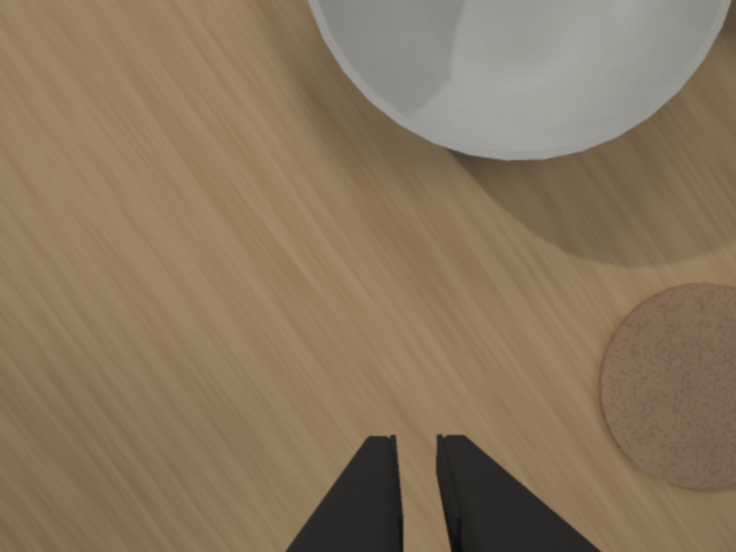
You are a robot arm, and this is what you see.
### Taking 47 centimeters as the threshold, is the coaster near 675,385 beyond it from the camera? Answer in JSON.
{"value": false}

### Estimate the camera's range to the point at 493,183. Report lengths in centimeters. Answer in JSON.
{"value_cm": 25.0}

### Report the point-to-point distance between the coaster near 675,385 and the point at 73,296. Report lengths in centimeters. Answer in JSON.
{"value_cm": 25.0}

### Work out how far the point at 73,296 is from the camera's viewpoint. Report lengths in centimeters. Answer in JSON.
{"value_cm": 25.1}

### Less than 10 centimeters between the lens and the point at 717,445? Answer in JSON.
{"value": false}

